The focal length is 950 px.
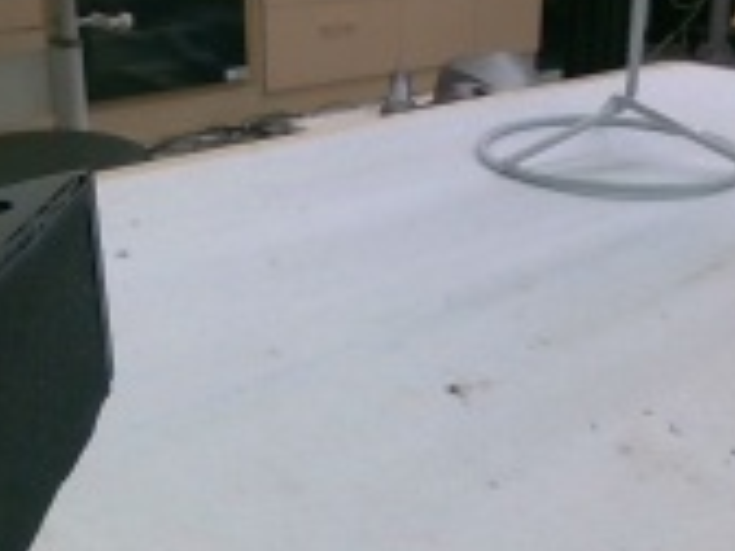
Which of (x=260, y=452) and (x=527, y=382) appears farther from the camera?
(x=527, y=382)

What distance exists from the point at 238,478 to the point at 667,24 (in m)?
3.535

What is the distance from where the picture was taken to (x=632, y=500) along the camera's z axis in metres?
0.218

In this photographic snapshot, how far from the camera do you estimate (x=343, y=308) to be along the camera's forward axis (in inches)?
12.28

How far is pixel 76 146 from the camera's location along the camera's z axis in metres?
1.303

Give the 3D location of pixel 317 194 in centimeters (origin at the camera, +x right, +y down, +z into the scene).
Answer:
(-2.2, -3.6, 42.1)

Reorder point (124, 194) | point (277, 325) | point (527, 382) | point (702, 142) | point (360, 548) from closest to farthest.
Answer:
1. point (360, 548)
2. point (527, 382)
3. point (277, 325)
4. point (124, 194)
5. point (702, 142)

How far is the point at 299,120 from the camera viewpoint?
305.2 centimetres

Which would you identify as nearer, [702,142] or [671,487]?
[671,487]

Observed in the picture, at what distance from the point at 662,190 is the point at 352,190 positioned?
137 millimetres

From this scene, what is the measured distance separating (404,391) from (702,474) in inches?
3.11

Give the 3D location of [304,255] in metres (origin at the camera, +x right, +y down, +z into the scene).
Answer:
(-0.023, -0.008, 0.352)

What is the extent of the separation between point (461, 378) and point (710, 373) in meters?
0.071

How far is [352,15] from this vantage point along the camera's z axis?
3.150 meters

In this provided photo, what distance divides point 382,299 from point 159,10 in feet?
8.730

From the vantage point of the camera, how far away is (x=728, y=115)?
559 millimetres

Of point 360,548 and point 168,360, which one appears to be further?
point 168,360

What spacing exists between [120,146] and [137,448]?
1130 millimetres

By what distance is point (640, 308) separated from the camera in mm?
312

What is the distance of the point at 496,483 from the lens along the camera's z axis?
0.223 m

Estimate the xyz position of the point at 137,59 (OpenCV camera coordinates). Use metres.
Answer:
(-0.682, -0.645, 2.787)

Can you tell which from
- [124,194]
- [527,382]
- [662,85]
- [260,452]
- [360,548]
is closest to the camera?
[360,548]

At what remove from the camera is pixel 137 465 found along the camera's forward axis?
231 mm
